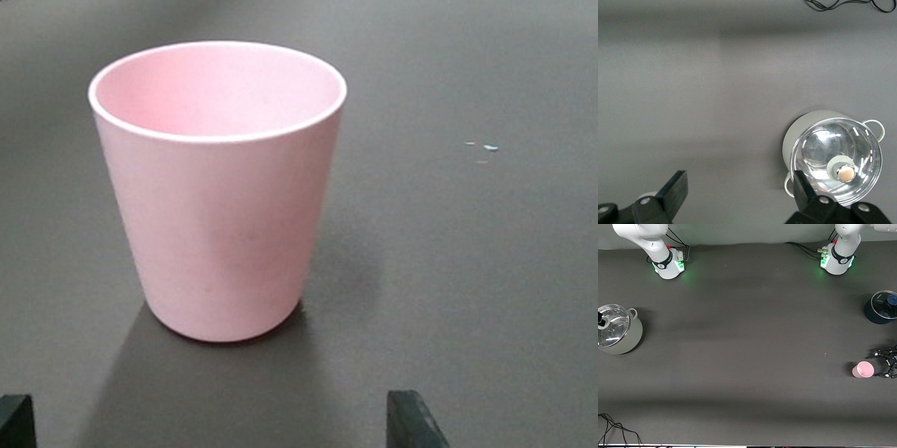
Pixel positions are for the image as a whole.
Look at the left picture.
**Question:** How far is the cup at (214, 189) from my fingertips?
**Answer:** around 2.6 in

